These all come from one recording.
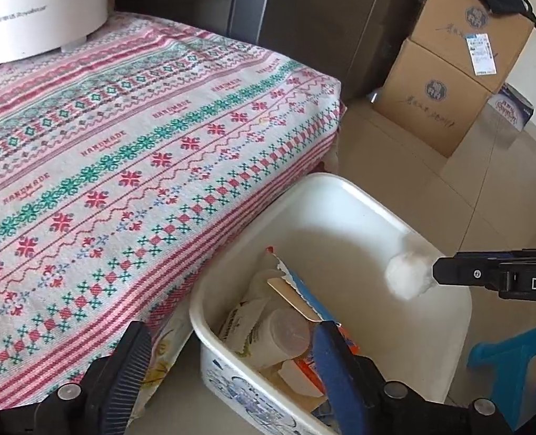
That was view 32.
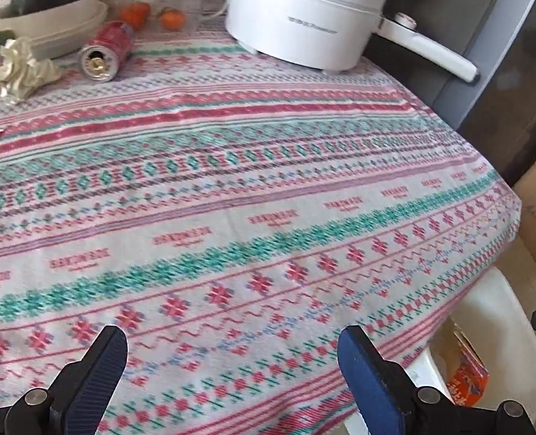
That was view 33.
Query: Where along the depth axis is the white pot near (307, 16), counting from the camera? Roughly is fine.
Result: 35 cm
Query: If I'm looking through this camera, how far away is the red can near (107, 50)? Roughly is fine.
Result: 28 cm
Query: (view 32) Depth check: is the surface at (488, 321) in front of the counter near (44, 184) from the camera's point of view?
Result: No
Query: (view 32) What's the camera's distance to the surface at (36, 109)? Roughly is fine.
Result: 24 cm
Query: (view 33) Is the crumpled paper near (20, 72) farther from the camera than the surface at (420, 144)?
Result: No
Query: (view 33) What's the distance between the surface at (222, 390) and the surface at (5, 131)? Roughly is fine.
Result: 30 cm
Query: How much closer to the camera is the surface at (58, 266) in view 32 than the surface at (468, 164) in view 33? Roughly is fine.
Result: 25 cm
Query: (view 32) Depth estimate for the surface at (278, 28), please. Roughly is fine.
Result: 50 cm
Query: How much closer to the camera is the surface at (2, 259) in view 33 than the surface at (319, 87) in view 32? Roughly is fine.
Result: 16 cm
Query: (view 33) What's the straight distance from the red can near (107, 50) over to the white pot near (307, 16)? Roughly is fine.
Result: 24 cm
